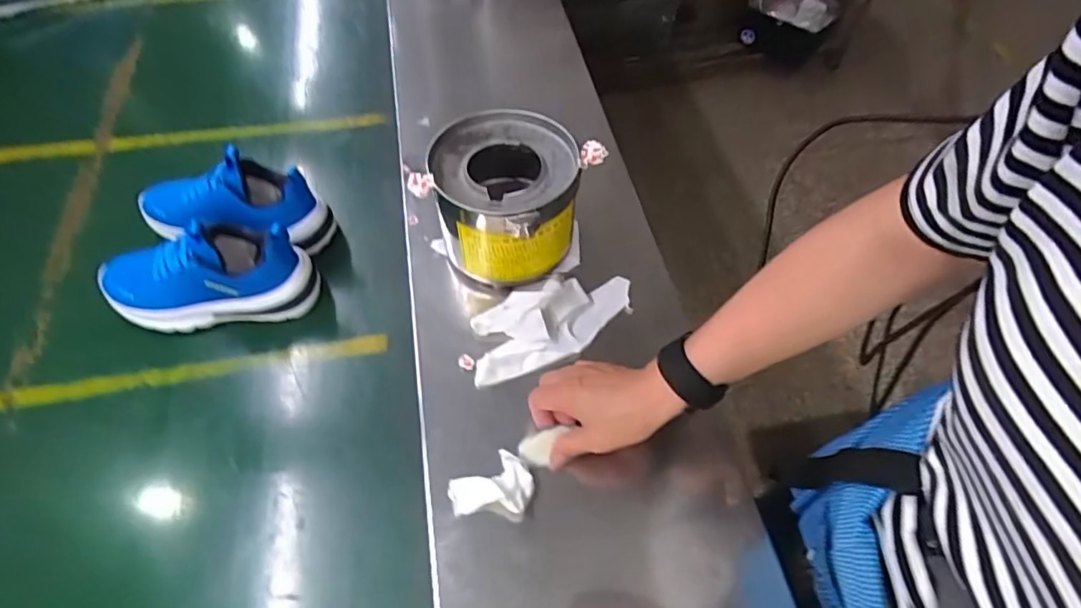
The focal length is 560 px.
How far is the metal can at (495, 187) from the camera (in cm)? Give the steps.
Edge pixels: (503, 109), (503, 287)
Physical size across the line of sight ≈ 18.0 cm
Size in pixels = 287 − 109 = 178 px
Distance from the camera = focal length × physical size / size in pixels = 560 × 18.0 / 178 = 56.6 cm
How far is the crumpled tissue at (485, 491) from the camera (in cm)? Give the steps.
Edge pixels: (448, 485), (534, 485)
Physical size across the line of sight ≈ 7.1 cm
Size in pixels = 534 − 448 = 86 px
Distance from the camera = focal length × physical size / size in pixels = 560 × 7.1 / 86 = 46.2 cm
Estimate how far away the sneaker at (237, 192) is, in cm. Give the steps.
Edge pixels: (137, 201), (337, 224)
Physical size across the line of sight ≈ 21.4 cm
Size in pixels = √((337 − 137)² + (224 − 201)²) = 201 px
Distance from the camera = focal length × physical size / size in pixels = 560 × 21.4 / 201 = 59.6 cm
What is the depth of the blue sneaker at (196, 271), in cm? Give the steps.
Edge pixels: (98, 288), (313, 261)
Physical size across the line of sight ≈ 21.4 cm
Size in pixels = √((313 − 98)² + (288 − 261)²) = 217 px
Distance from the camera = focal length × physical size / size in pixels = 560 × 21.4 / 217 = 55.2 cm
